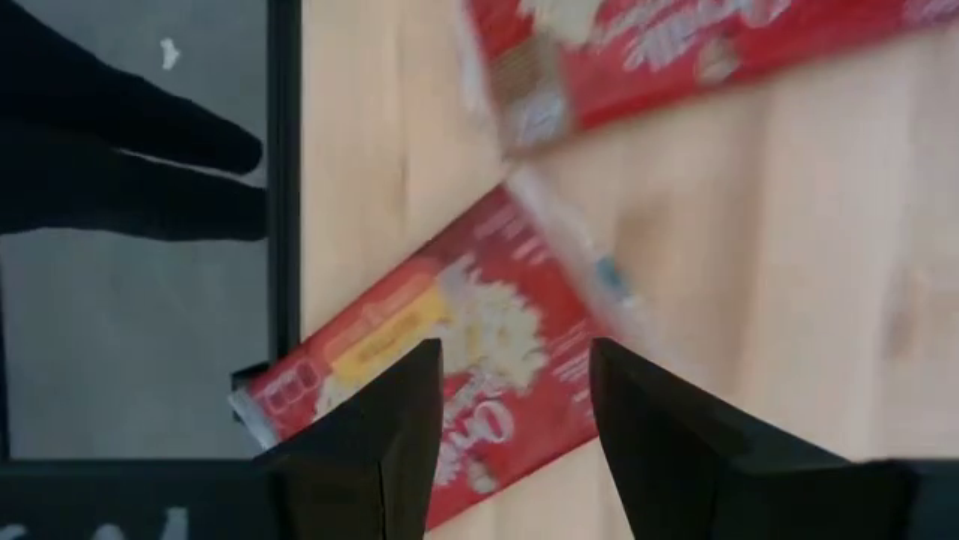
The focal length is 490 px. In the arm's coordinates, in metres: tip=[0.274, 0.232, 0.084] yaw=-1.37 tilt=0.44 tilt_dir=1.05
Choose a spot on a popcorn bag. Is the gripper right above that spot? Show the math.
Popcorn bag: pixel (507, 290)
Going straight down, the gripper lands at: (575, 306)
Error right in the picture ≈ -0.026 m
Error up in the picture ≈ 0.005 m
Picture right, in the arm's axes = (cos(yaw), sin(yaw)) = (cos(-1.37), sin(-1.37)) = (0.199, -0.980)
Picture up, in the arm's axes = (-sin(yaw), cos(yaw)) = (0.980, 0.199)
Move = error right × picture right + error up × picture up = -0.026 × (0.199, -0.980) + 0.005 × (0.980, 0.199) = (0.000, 0.026) m
New position = tip + move = (0.274, 0.232) + (0.000, 0.026) = (0.274, 0.258) m
Distance to move = √(0.000² + 0.026²) = 0.026 m
Lined up (within 0.02 m)? 0.026 ≥ 0.02, so no
